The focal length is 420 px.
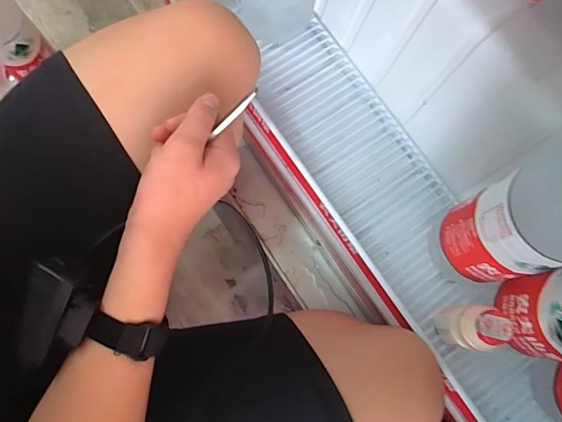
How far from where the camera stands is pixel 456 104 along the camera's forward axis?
0.453 meters

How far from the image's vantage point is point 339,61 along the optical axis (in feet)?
1.761

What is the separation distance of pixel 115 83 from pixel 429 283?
0.381 metres

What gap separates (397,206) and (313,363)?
218 millimetres

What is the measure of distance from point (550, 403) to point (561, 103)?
314mm

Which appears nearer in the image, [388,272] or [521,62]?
[521,62]

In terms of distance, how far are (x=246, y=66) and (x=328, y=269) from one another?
0.919 ft

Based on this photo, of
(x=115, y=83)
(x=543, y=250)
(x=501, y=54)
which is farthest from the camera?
(x=501, y=54)

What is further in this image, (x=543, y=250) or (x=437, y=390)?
(x=437, y=390)

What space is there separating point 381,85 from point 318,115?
0.270 feet

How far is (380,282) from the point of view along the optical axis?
1.520 ft

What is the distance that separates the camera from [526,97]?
15.32 inches

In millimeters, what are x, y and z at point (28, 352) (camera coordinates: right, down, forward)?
(-175, 98, 288)

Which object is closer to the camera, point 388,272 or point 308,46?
point 388,272

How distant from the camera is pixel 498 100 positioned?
411mm

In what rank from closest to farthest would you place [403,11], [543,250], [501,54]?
[543,250], [501,54], [403,11]

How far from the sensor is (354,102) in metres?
0.529

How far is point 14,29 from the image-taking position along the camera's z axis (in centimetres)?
63.3

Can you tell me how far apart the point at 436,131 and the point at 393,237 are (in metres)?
0.130

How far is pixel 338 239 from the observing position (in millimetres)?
489

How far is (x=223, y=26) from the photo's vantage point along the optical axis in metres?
0.380

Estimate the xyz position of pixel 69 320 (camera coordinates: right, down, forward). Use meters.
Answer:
(-0.147, 0.076, 0.289)

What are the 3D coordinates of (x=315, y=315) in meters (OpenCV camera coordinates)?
(0.036, 0.108, 0.438)
